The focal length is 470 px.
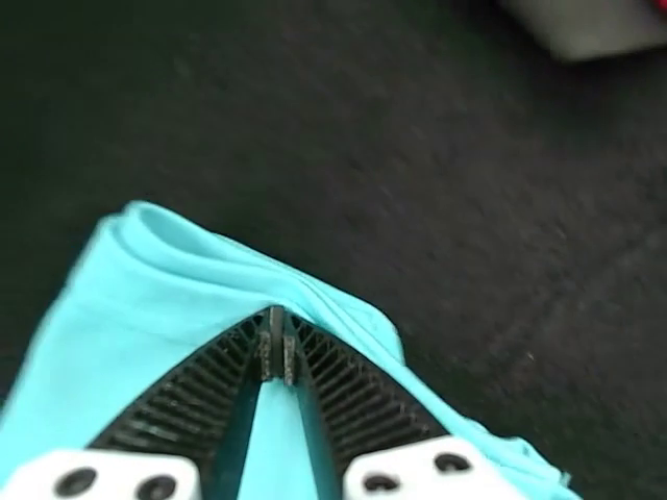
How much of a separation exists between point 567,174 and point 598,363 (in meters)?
0.051

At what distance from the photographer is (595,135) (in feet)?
0.406

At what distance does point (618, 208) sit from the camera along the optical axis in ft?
0.406

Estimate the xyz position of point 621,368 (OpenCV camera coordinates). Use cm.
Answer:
(8.0, 3.3, 12.7)

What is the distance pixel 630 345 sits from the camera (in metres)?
0.126

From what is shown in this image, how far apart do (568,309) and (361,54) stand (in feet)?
0.290

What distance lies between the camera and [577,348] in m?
0.128

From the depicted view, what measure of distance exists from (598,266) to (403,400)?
70 millimetres

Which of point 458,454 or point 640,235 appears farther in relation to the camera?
point 640,235

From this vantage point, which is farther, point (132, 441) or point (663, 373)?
point (663, 373)

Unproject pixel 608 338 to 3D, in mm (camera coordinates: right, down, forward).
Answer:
(76, 25, 127)

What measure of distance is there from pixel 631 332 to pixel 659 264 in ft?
0.063

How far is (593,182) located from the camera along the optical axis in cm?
12.4

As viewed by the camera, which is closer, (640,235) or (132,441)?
(132,441)

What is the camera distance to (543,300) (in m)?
0.128

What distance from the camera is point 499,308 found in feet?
0.425

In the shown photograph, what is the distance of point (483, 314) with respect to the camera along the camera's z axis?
5.13 inches
